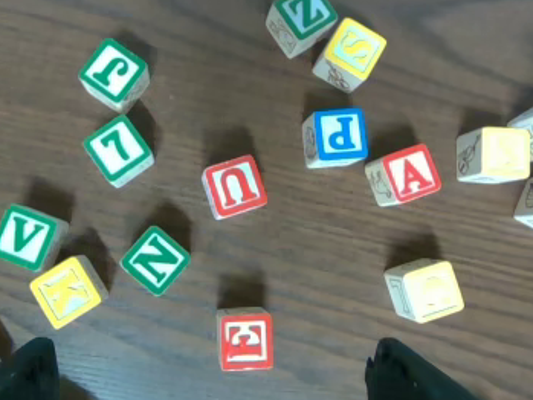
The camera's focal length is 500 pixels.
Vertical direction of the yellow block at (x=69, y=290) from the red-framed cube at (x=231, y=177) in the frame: down
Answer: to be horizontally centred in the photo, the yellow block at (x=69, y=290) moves right.
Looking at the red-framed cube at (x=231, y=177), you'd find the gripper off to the left in this shot.
